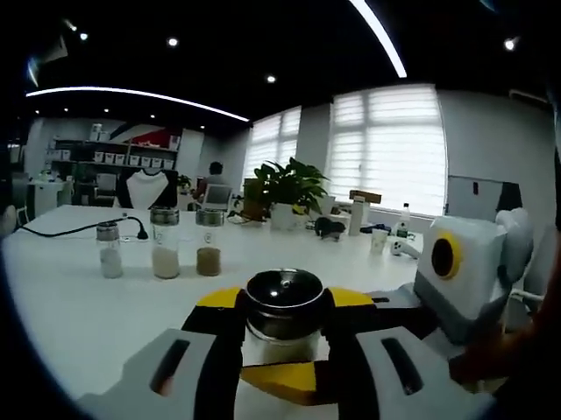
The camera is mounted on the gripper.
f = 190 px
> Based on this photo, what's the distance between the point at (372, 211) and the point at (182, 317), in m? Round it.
2.3 metres
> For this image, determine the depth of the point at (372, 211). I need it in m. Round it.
2.1 metres
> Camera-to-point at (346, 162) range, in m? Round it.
2.4 metres
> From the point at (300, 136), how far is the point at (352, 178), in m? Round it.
1.3 metres
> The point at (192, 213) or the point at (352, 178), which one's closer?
The point at (192, 213)
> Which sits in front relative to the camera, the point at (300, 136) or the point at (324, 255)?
The point at (324, 255)
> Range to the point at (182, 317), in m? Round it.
0.2 metres
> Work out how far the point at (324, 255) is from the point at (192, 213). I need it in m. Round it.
0.9 metres
